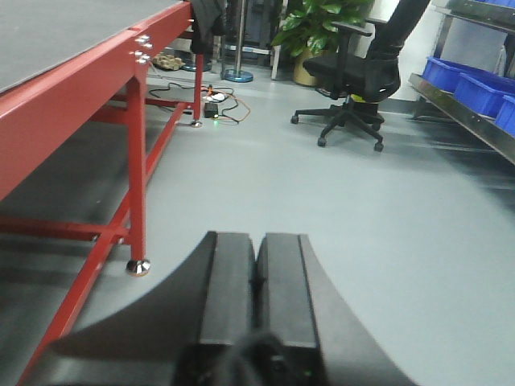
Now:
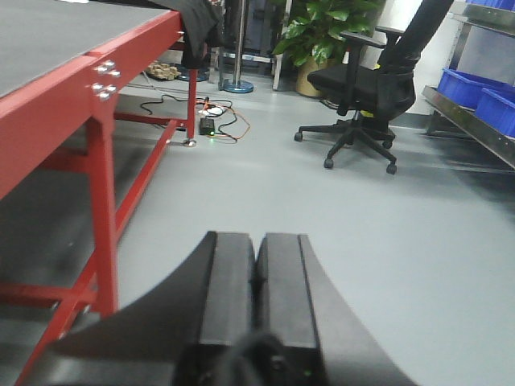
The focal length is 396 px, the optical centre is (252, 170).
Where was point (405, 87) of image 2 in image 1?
[391, 72]
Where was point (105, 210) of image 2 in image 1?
[138, 156]
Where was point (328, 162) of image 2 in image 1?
[321, 141]
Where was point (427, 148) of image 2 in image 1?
[413, 130]
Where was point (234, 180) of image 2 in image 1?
[237, 154]
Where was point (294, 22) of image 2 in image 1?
[290, 15]
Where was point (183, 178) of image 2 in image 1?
[192, 152]
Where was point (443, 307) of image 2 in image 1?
[416, 253]
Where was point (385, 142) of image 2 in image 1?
[373, 125]
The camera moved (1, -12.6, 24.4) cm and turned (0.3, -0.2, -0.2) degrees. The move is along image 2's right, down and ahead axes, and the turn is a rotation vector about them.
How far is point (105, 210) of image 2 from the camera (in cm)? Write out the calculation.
Same point in image 1: (138, 156)
Lens distortion: small
Corrected for the turn = (138, 156) rotated by (-0.3, 0.2, 0.2) degrees = (140, 158)
Disparity in y = 158 - 210 = -52 px
Pixels from centre = 158 - 170 = -12 px
Depth = (focal length * move down - pixels from centre * move ahead) / disparity = (396 * (-12.6) - (-12) * 24.4) / (-52) = (-4989.6 - (-292.8)) / (-52) = -4696.8 / (-52) = 90.3 cm
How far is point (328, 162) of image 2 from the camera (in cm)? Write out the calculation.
Same point in image 1: (321, 141)
Lens distortion: small
Corrected for the turn = (321, 141) rotated by (-0.3, 0.2, 0.2) degrees = (322, 143)
Disparity in y = 143 - 162 = -19 px
Pixels from centre = 143 - 170 = -27 px
Depth = (focal length * move down - pixels from centre * move ahead) / disparity = (396 * (-12.6) - (-27) * 24.4) / (-19) = (-4989.6 - (-658.8)) / (-19) = -4330.8 / (-19) = 227.9 cm
